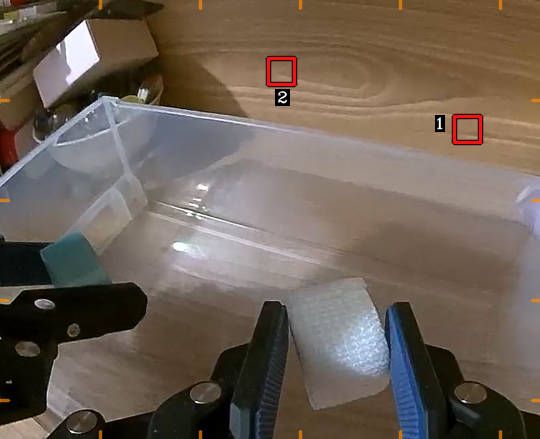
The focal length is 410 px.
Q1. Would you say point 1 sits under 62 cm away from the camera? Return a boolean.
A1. True

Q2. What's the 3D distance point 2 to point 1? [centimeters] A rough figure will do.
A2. Approximately 14 cm

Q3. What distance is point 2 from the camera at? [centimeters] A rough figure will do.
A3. Approximately 28 cm

